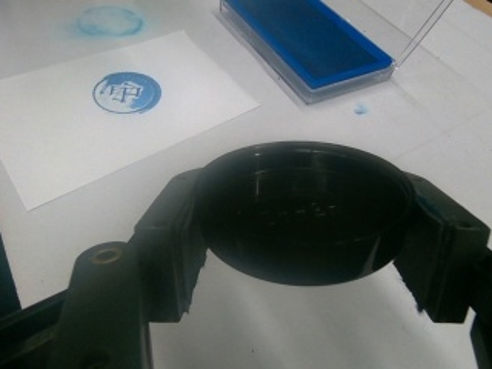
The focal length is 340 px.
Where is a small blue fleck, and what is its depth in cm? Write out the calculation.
Pixel: (105, 20)
Edges: (77, 21), (143, 21)
Span in pixels = 143 − 77 = 66 px
True span ≈ 5.0 cm
Distance from the camera = focal length × true span ÷ span in pixels = 340 × 5.0 ÷ 66 = 25.8 cm
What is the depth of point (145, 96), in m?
0.223
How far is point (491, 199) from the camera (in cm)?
21.5
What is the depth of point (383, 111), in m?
0.252
